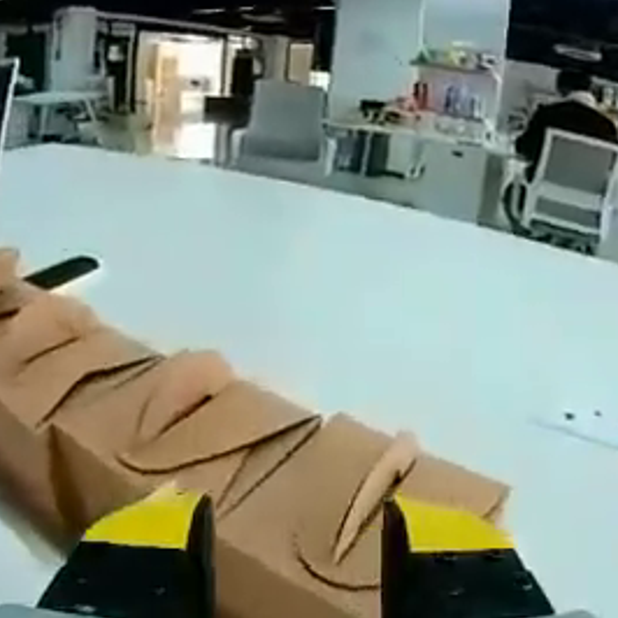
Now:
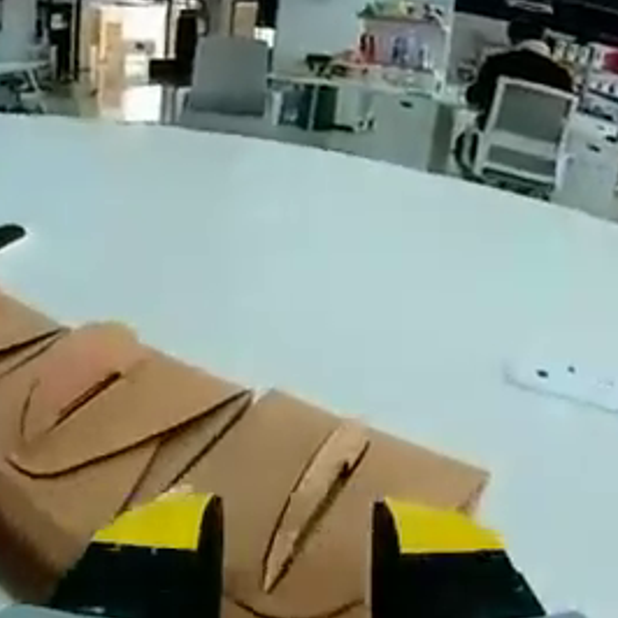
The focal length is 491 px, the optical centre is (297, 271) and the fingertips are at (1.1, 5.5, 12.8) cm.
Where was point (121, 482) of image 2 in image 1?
[215, 482]
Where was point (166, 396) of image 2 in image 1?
[251, 414]
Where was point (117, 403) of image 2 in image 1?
[211, 418]
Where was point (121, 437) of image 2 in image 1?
[215, 446]
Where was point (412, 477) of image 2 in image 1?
[444, 488]
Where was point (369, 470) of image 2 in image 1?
[412, 480]
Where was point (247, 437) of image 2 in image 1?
[317, 451]
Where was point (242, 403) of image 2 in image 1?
[314, 424]
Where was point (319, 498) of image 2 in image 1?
[376, 499]
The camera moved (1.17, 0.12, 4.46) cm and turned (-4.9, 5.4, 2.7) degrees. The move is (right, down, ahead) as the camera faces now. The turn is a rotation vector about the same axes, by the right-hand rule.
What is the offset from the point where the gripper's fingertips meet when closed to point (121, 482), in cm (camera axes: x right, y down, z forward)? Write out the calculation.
Match in image 1: (215, 482)
Lens distortion: too large to triangulate
Depth ≈ 14.6 cm
Right of the camera ≈ -5.9 cm
Down from the camera ≈ 7.1 cm
From the fingertips = (right, down, depth) - fingertips = (-5.9, 7.1, 14.6) - (1.1, 5.5, 12.8) = (-7.0, 1.6, 1.8) cm
Is that point where the fingertips would close? no
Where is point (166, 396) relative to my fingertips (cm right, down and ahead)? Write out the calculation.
Match in image 1: (251, 414)
Lens distortion: too large to triangulate
Depth ≈ 18.2 cm
Right of the camera ≈ -5.1 cm
Down from the camera ≈ 4.9 cm
From the fingertips = (right, down, depth) - fingertips = (-5.1, 4.9, 18.2) - (1.1, 5.5, 12.8) = (-6.2, -0.6, 5.4) cm
Is that point where the fingertips would close? no
